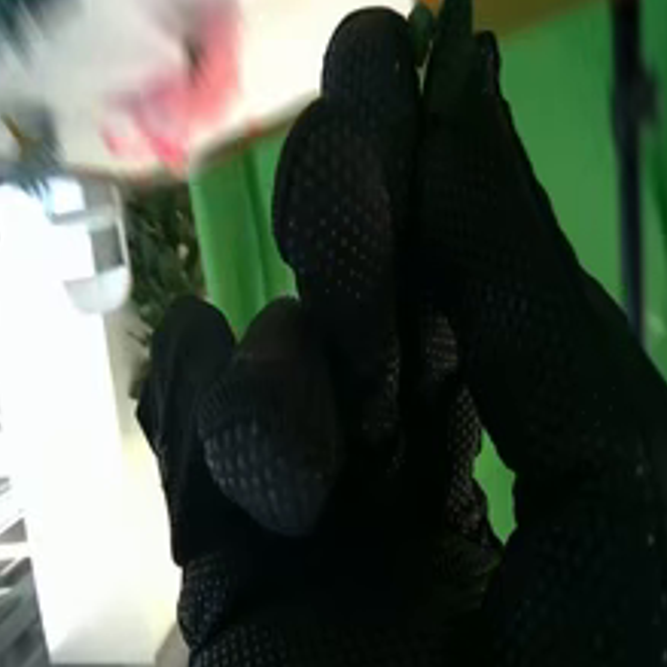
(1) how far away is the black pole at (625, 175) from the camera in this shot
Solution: 0.317 m
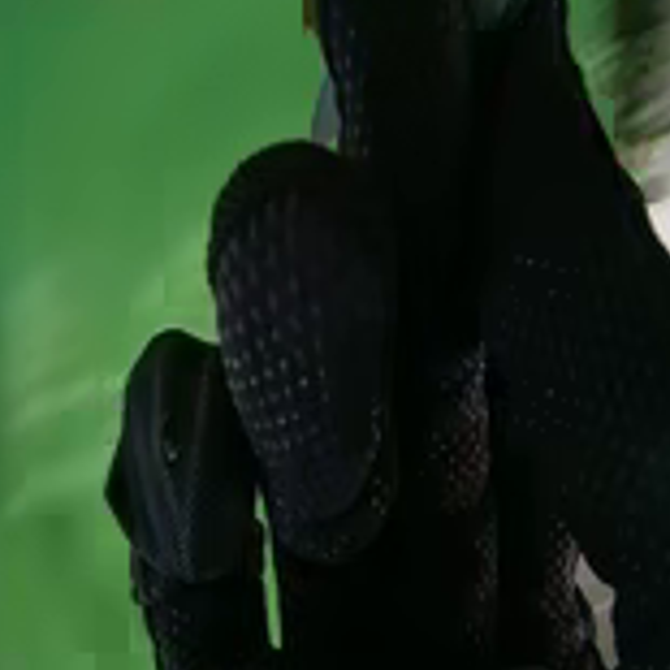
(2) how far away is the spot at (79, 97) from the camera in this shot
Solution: 0.398 m
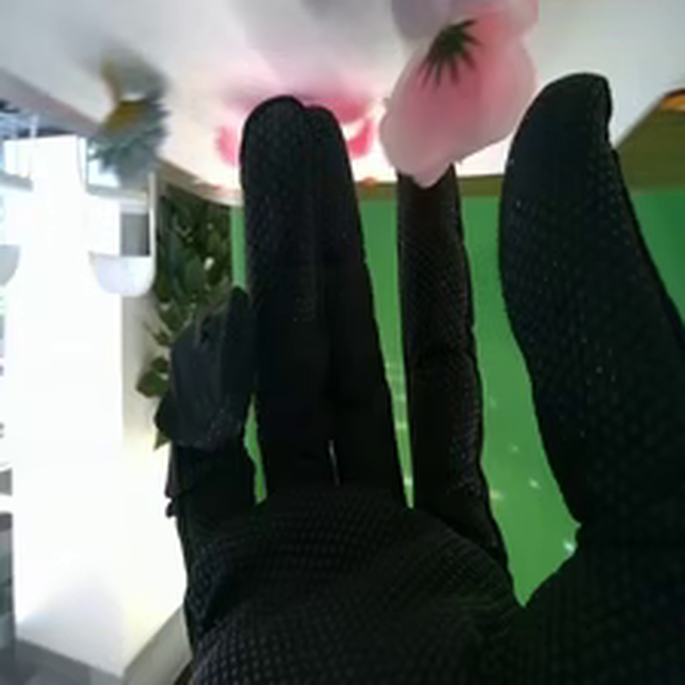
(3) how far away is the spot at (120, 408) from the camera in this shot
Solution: 2.734 m
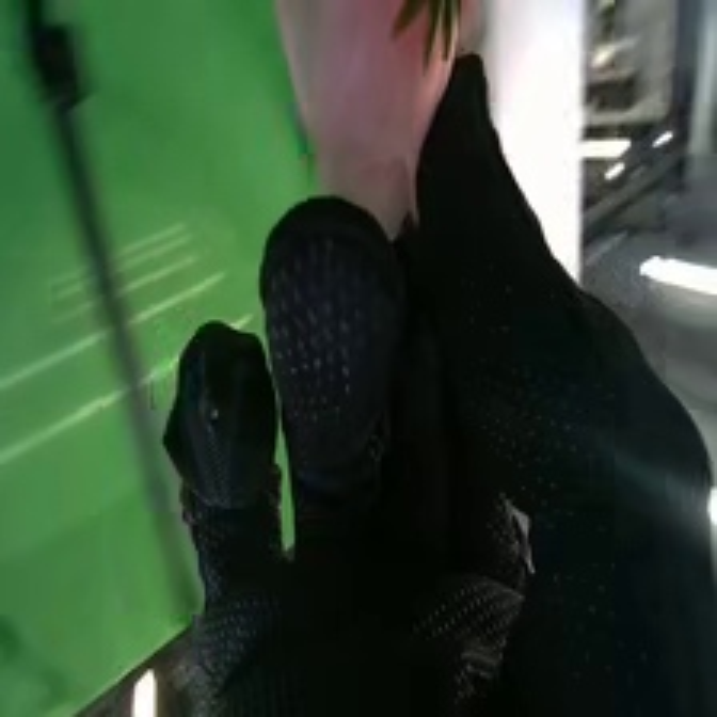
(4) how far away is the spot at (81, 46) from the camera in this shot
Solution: 0.276 m
